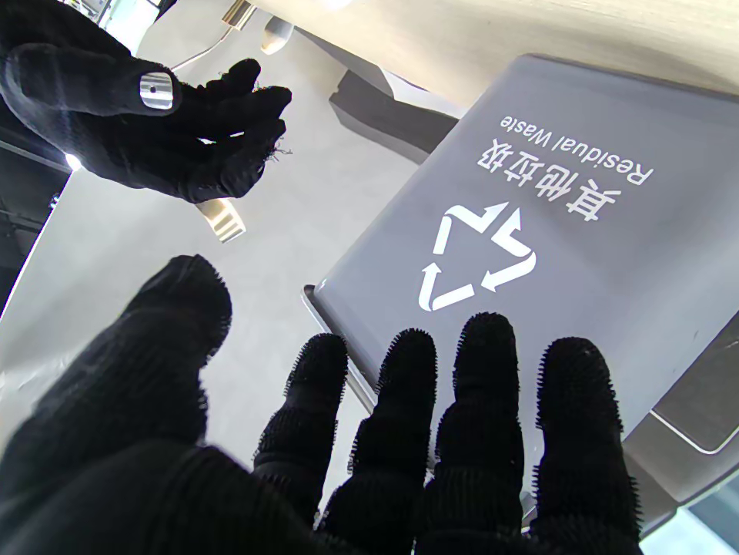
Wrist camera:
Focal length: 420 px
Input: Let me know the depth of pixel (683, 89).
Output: 22.9 centimetres
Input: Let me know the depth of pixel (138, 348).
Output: 6.5 centimetres
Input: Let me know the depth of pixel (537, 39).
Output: 28.6 centimetres
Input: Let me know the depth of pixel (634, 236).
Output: 21.9 centimetres
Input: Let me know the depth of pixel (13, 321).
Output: 103.1 centimetres
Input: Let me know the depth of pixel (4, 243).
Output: 368.5 centimetres
